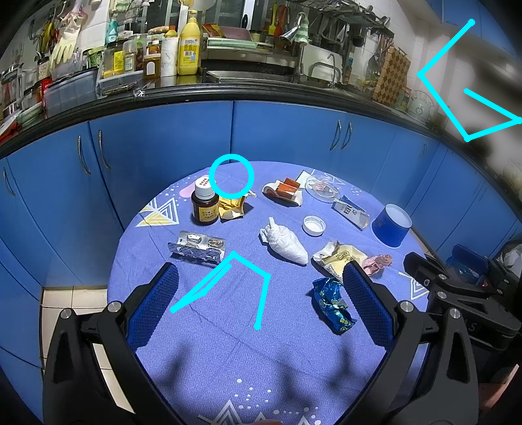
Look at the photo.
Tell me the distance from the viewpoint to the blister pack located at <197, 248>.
I'd say 25.4cm.
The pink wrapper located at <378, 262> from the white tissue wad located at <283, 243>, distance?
16.0cm or so.
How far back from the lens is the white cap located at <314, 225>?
The depth is 34.3cm.
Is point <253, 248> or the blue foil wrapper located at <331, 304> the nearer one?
The blue foil wrapper located at <331, 304>, I think.
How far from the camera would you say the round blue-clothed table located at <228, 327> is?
I'd estimate 20.4cm.
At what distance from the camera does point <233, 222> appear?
Depth: 33.3cm.
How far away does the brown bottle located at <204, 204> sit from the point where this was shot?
It's roughly 29.1cm from the lens.
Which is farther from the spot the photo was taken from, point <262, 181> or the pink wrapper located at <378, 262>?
My answer is point <262, 181>.
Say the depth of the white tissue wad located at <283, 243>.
Close to 28.0cm.
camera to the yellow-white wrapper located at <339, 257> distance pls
27.7cm or so.
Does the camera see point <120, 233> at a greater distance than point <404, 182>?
Nope
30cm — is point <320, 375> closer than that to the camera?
Yep
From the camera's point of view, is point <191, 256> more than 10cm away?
Yep
